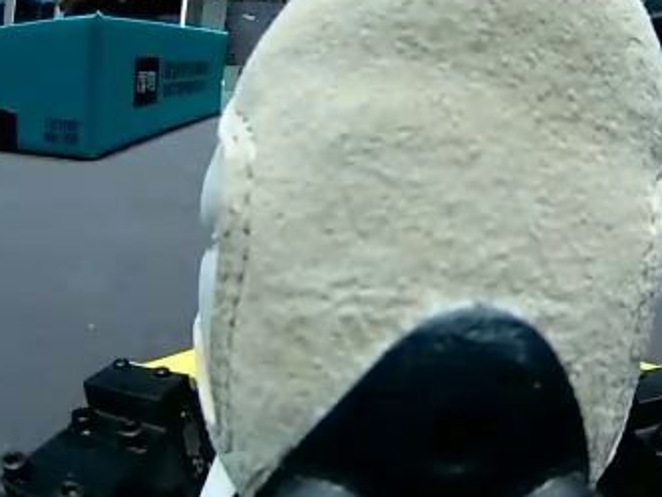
What's the distance to the point at (402, 414) from the camera position in cm? No need to be exact. Leave out the unit.
Answer:
5
Say the depth of the point at (539, 368). Report lengths in cm. No need to be exact. Leave out the unit.
Answer:
4
Give me the depth of the point at (492, 221). Report lengths in cm. No need to be exact. Leave out the unit.
Answer:
5
Which has the larger distance to the camera, the point at (110, 128) or the point at (631, 215)?
Answer:
point at (110, 128)
At what distance from the camera does the point at (565, 305) appear in cm? No need to be exact. Leave out the unit.
Answer:
5
